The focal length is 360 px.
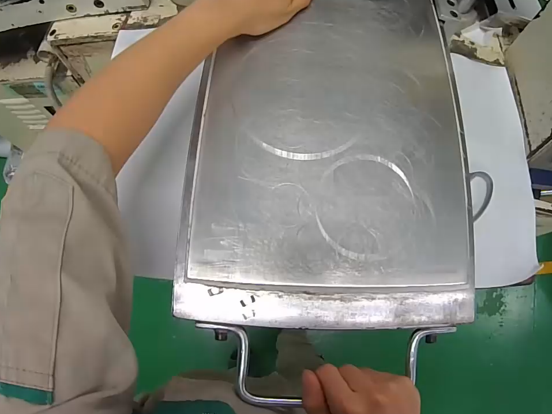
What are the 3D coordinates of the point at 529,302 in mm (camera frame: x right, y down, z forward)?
(1106, 448, 1236)

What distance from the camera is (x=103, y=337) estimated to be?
0.526ft

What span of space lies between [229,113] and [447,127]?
0.673 ft

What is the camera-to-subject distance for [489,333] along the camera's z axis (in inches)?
48.49

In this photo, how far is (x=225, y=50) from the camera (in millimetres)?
317

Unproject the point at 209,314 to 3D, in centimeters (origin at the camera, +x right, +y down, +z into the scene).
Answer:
(-5.3, 8.6, 27.1)

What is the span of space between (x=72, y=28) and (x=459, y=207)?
53.4 centimetres

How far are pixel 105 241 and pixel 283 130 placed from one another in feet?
0.583

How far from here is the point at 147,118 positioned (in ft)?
0.753

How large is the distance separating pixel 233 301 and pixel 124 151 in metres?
0.140

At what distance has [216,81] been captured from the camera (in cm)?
31.2

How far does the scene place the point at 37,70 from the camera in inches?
19.45

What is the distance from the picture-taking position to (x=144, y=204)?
1.109 feet

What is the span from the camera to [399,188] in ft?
0.953

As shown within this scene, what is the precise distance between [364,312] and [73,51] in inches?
20.25

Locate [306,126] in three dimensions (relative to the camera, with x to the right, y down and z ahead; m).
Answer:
(0.027, -0.070, 0.303)

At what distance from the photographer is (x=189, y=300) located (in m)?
0.273
